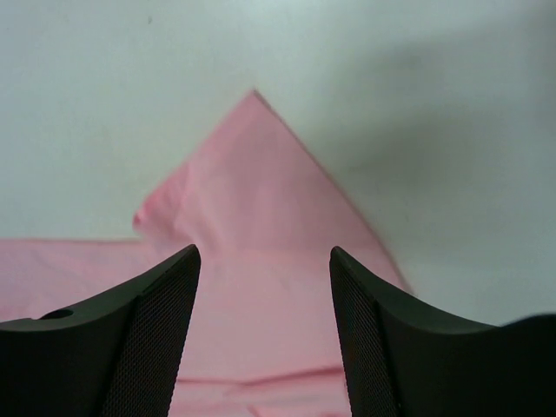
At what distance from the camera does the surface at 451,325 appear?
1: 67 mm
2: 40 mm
1: 67 mm

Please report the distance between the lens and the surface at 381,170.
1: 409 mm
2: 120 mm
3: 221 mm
3: 221 mm

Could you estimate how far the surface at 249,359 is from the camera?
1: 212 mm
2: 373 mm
2: 373 mm

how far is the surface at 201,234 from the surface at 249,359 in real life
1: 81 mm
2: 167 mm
2: 167 mm

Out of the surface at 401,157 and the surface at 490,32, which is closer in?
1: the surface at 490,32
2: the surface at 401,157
1: the surface at 490,32

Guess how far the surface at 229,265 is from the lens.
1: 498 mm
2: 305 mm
2: 305 mm

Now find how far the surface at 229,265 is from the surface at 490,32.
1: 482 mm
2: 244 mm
2: 244 mm

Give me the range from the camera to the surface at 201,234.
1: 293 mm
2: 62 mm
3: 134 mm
1: 293 mm

